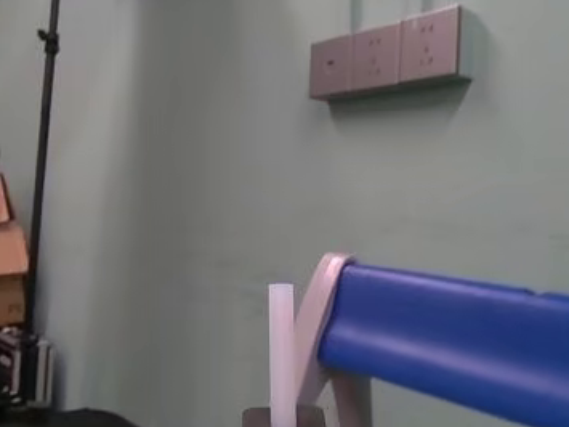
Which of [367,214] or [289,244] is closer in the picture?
[367,214]

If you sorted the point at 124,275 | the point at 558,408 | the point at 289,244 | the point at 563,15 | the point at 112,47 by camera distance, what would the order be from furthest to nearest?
the point at 112,47
the point at 124,275
the point at 289,244
the point at 563,15
the point at 558,408

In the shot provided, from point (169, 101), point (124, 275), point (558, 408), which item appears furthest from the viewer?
point (124, 275)

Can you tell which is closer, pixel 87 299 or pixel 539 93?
pixel 539 93

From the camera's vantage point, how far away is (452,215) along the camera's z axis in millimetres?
821

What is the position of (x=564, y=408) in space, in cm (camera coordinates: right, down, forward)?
(13.2, 9.2, 30.8)

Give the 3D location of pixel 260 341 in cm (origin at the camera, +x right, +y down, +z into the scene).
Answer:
(-4.3, 22.1, 110.4)

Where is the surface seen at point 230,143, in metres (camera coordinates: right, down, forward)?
(-0.105, -0.133, 1.198)

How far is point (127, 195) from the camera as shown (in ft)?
4.954

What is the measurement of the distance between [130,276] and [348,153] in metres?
0.729

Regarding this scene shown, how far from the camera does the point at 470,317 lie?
35.5cm

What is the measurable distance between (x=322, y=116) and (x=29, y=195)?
1366 millimetres

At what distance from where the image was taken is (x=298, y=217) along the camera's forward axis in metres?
1.042

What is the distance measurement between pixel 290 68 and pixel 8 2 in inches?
67.89

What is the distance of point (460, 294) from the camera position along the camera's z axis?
364mm

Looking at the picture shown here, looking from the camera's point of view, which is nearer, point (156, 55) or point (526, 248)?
point (526, 248)

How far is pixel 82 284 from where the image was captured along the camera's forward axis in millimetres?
1683

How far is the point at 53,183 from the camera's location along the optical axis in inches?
73.70

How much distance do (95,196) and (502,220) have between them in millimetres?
1162

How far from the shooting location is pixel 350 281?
1.384 feet

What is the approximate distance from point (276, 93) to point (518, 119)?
45.7 centimetres

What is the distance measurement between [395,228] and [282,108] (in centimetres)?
32.1

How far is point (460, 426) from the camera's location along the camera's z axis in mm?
796
